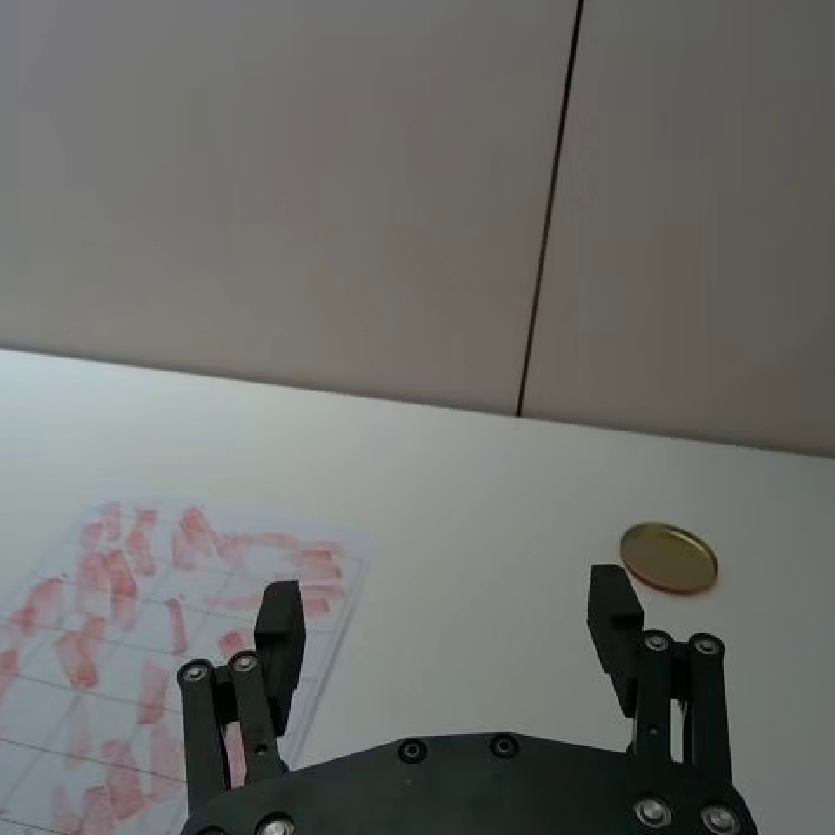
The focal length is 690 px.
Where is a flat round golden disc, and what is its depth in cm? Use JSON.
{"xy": [668, 554], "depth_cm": 45.9}
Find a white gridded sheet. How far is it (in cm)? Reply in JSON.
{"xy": [136, 646], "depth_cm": 38.5}
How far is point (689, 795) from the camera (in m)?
0.102
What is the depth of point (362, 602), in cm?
41.8
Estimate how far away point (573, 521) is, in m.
0.483
